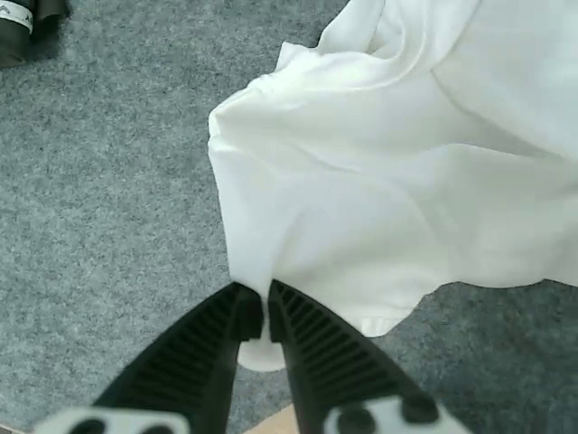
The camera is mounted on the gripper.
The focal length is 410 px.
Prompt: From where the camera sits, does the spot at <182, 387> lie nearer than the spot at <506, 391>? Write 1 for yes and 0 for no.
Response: 1

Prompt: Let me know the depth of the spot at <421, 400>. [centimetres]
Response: approx. 7.7 cm

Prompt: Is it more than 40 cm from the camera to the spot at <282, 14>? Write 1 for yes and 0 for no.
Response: 0

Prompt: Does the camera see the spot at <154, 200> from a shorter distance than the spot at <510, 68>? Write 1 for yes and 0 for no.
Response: 0

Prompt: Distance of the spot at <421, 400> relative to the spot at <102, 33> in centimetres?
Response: approx. 25.2 cm

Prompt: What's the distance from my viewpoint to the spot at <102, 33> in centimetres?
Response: approx. 23.8 cm

